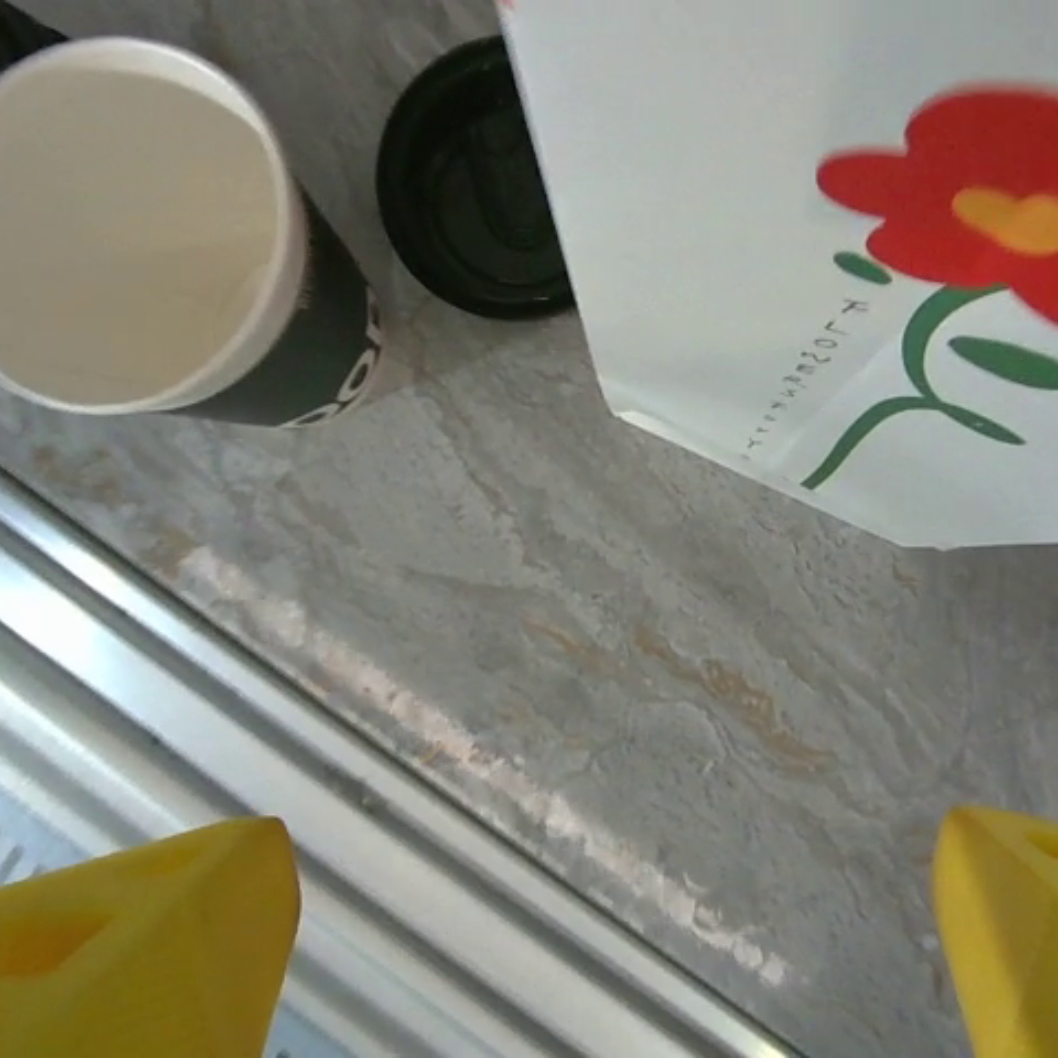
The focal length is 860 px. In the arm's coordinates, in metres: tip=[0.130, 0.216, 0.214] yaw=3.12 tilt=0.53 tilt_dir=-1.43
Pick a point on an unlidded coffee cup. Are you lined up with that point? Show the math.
Unlidded coffee cup: pixel (109, 221)
Spot straight below the gripper: (670, 684)
Gap right in the image: about -0.155 m
Gap up in the image: about 0.140 m
Image right, in the arm's axes = (cos(yaw), sin(yaw)) = (cos(3.12), sin(3.12)) = (-1.000, 0.022)
Image up, in the arm's axes = (-sin(yaw), cos(yaw)) = (-0.022, -1.000)
Move = gap right * image right + gap up * image up = -0.155 * (-1.000, 0.022) + 0.140 * (-0.022, -1.000) = (0.152, -0.143) m
New position = tip + move = (0.130, 0.216) + (0.152, -0.143) = (0.282, 0.073) m
Length of the move = sqrt(0.152^2 + (-0.143)^2) = 0.209 m
Lined up (within 0.02 m)? 0.209 >= 0.02, so no
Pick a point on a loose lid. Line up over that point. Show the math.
Loose lid: pixel (468, 179)
Spot straight below the gripper: (670, 684)
Gap right in the image: about -0.065 m
Gap up in the image: about 0.175 m
Image right, in the arm's axes = (cos(yaw), sin(yaw)) = (cos(3.12), sin(3.12)) = (-1.000, 0.022)
Image up, in the arm's axes = (-sin(yaw), cos(yaw)) = (-0.022, -1.000)
Move = gap right * image right + gap up * image up = -0.065 * (-1.000, 0.022) + 0.175 * (-0.022, -1.000) = (0.061, -0.176) m
New position = tip + move = (0.130, 0.216) + (0.061, -0.176) = (0.191, 0.040) m
Length of the move = sqrt(0.061^2 + (-0.176)^2) = 0.186 m
Lined up already (within 0.02 m)? 0.186 >= 0.02, so no
